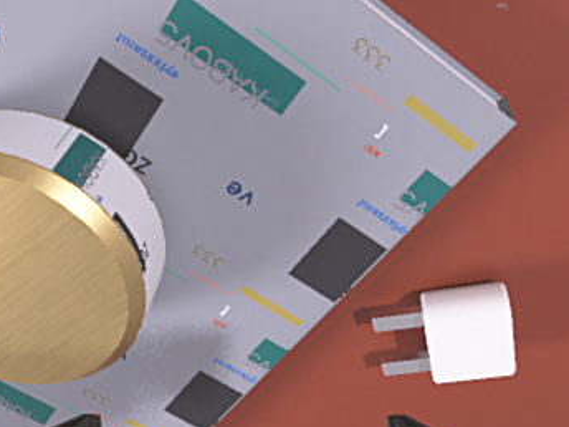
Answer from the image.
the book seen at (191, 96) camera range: 20.7 centimetres
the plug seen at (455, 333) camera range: 24.2 centimetres
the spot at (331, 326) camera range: 26.9 centimetres
